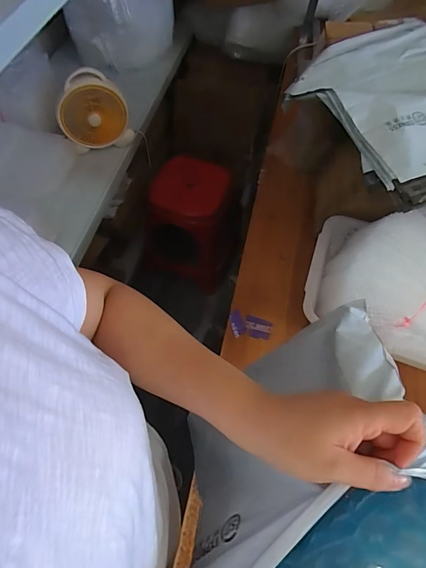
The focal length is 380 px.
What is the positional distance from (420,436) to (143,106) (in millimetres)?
1729

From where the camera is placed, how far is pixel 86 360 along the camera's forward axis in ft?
0.86

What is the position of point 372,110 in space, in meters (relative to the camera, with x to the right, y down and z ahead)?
(0.270, -0.295, 0.657)

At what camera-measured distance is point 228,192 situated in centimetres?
138.1

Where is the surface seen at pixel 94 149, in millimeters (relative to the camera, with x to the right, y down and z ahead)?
(-394, -443, 1235)

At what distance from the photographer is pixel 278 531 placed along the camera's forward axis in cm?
30.9

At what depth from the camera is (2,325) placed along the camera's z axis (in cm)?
22.1

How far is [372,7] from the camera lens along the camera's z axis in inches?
51.74

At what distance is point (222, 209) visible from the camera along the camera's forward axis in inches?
53.88

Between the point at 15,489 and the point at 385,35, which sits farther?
the point at 385,35

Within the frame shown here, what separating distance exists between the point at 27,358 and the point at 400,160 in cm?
62.1

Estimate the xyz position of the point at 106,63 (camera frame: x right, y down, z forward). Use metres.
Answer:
(-0.444, -0.920, 1.561)

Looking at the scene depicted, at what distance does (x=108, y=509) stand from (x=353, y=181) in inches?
26.97

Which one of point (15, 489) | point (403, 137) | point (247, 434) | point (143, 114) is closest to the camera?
point (15, 489)

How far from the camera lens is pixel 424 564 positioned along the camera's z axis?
0.28m

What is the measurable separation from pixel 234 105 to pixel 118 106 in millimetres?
612

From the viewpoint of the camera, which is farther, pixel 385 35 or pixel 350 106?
pixel 385 35

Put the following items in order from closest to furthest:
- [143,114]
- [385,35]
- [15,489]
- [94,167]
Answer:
[15,489]
[385,35]
[94,167]
[143,114]

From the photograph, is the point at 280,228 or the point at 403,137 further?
the point at 280,228

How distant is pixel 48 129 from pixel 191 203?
0.54 meters

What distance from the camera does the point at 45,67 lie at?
1183mm

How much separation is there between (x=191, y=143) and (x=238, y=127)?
0.24m

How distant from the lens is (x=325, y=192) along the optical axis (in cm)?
83.5
